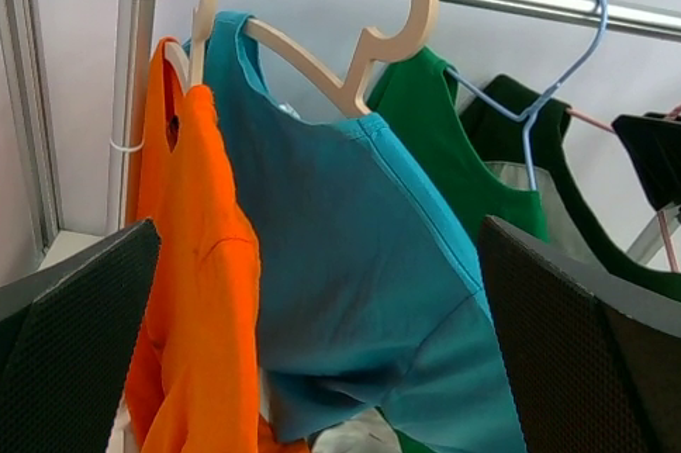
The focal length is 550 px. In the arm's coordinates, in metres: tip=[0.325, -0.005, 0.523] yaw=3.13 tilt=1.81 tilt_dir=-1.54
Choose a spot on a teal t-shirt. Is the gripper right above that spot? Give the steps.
Teal t-shirt: pixel (359, 244)
Going straight down, the gripper lands at: (264, 442)
Gap right in the picture ~ 0.062 m
Gap up in the picture ~ 0.180 m
Picture right, in the arm's axes = (cos(yaw), sin(yaw)) = (cos(3.13), sin(3.13)) = (-1.000, 0.012)
Picture up, in the arm's axes = (-sin(yaw), cos(yaw)) = (-0.012, -1.000)
Move = gap right * picture right + gap up * picture up = 0.062 * (-1.000, 0.012) + 0.180 * (-0.012, -1.000) = (-0.064, -0.179) m
Goal = tip + move = (0.325, -0.005) + (-0.064, -0.179) = (0.261, -0.184) m
Distance to move = sqrt((-0.064)**2 + (-0.179)**2) = 0.190 m
Lined up (within 0.02 m)? 0.190 >= 0.02, so no
